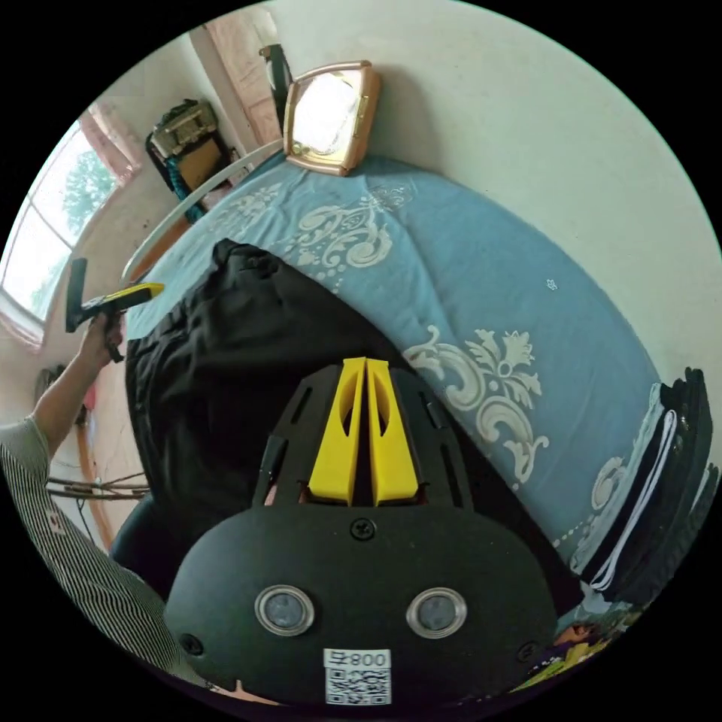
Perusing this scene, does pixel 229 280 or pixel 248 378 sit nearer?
pixel 248 378

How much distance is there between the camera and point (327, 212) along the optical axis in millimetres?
364

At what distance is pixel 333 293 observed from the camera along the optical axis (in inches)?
11.41

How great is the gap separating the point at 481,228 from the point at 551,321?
204mm

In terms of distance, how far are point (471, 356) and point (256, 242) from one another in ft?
1.532

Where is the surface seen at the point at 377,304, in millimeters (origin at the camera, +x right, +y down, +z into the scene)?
(18, -88, 285)

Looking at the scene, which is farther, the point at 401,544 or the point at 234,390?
the point at 234,390

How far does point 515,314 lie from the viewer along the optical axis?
0.820ft

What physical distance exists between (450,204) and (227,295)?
0.455 metres

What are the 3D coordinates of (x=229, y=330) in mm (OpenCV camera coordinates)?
(-208, -57, 285)

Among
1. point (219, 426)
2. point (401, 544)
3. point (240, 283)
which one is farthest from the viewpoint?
point (240, 283)

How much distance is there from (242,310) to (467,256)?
0.371m

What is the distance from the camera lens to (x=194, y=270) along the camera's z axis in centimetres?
39.5

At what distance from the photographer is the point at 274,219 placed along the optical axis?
1.283ft

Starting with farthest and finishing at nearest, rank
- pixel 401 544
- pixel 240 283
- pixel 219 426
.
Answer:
pixel 240 283
pixel 219 426
pixel 401 544

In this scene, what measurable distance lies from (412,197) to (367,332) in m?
0.327

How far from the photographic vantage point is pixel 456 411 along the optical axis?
9.11 inches

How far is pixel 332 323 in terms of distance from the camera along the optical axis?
27.2 centimetres

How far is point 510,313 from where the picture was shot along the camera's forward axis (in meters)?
0.252

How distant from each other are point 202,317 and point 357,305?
0.273m

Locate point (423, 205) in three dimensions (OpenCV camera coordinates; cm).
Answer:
(11.4, -31.4, 32.9)

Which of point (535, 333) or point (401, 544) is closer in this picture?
point (401, 544)

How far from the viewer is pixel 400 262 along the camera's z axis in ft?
0.981
